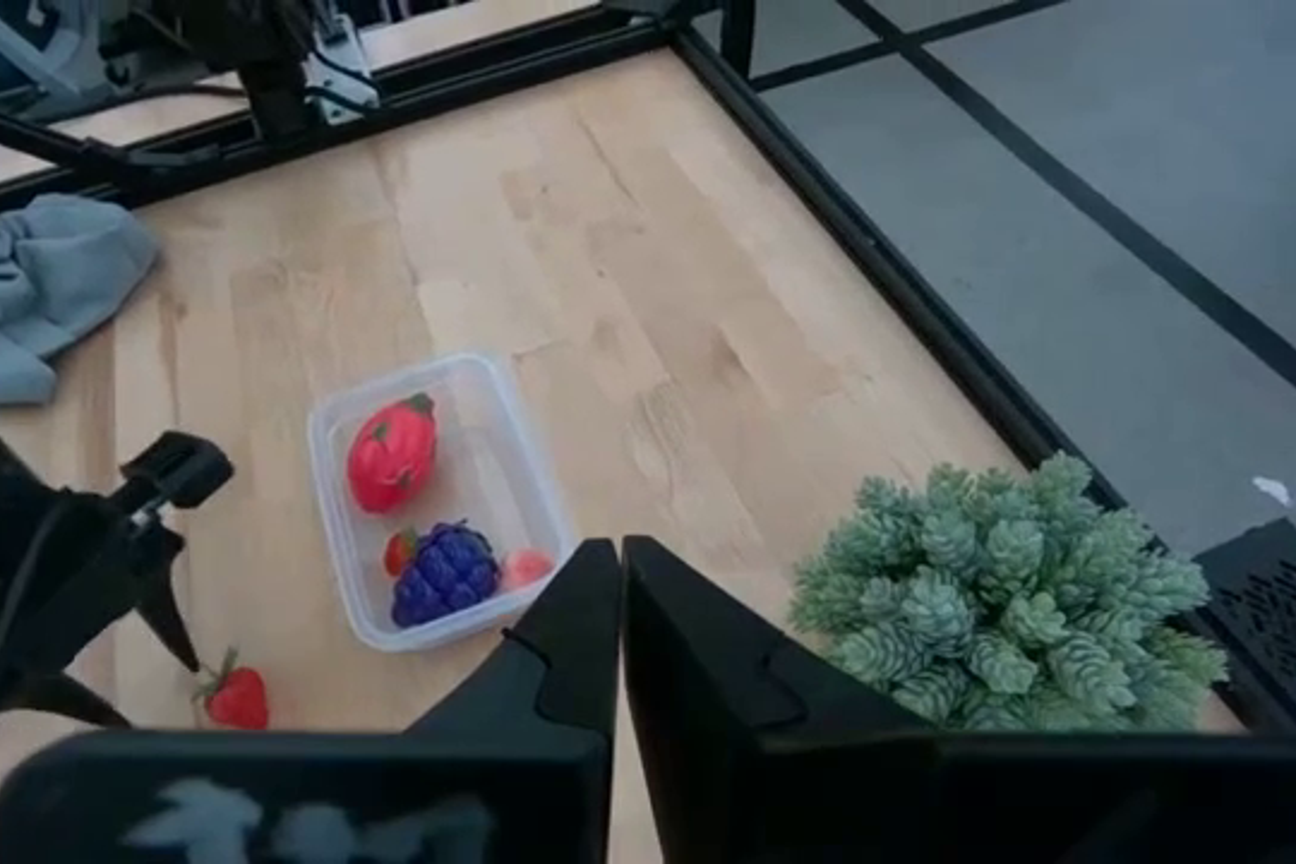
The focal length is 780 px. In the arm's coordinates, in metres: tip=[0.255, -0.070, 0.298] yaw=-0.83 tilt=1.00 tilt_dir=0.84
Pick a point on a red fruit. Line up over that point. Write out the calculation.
Red fruit: at (390, 452)
Spot straight below the gripper: below the image
Error right in the image ≈ -0.135 m
Error up in the image ≈ 0.211 m
Image right, in the arm's axes = (cos(yaw), sin(yaw)) = (cos(-0.83), sin(-0.83)) = (0.675, -0.738)
Image up, in the arm's axes = (-sin(yaw), cos(yaw)) = (0.738, 0.675)
Move = error right × image right + error up × image up = -0.135 × (0.675, -0.738) + 0.211 × (0.738, 0.675) = (0.065, 0.242) m
Goal = tip + move = (0.255, -0.070) + (0.065, 0.242) = (0.320, 0.172) m
Distance to move = √(0.065² + 0.242²) = 0.251 m
Already lined up (within 0.02 m)? 0.251 ≥ 0.02, so no
